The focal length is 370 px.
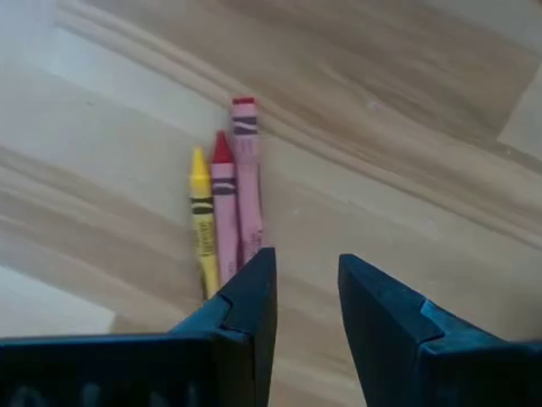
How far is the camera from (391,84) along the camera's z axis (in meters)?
0.13

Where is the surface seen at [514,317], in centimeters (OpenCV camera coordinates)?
(10.3, 4.8, 15.1)

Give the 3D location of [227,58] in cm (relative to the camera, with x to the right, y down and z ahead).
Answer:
(-1.6, -5.3, 13.6)

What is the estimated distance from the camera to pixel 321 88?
135mm

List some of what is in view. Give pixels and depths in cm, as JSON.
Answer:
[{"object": "pink crayon", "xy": [221, 209], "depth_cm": 14.3}]

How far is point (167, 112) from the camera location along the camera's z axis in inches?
5.60

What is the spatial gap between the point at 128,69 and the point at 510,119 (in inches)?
5.67

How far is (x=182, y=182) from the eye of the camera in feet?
0.49

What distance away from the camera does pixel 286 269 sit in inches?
6.06

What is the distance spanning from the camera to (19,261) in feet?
0.54

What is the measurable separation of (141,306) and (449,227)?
0.14 meters

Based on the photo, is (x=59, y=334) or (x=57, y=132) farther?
(x=59, y=334)

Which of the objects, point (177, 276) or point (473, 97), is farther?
point (177, 276)

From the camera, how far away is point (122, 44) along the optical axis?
0.14 metres

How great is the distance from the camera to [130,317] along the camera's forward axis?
0.17m

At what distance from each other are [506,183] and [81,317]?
0.619 ft

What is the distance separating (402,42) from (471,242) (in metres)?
0.08
